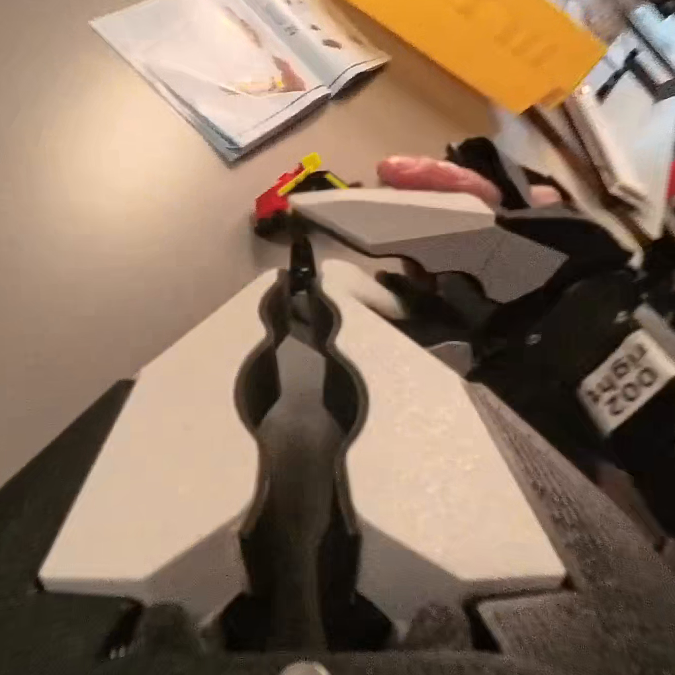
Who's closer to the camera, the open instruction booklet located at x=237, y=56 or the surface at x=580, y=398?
The nearer one is the surface at x=580, y=398.
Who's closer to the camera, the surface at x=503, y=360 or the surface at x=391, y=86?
The nearer one is the surface at x=503, y=360.
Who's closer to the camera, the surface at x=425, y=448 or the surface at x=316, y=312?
The nearer one is the surface at x=425, y=448.
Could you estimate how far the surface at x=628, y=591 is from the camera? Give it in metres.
0.065 metres, roughly.
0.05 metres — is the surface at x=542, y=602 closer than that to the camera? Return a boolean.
false
